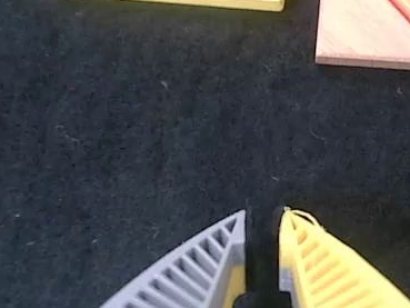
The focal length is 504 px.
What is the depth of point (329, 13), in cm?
13.8
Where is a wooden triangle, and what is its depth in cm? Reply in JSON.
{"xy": [366, 26], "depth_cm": 13.7}
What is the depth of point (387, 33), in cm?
13.7
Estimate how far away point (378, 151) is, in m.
0.132
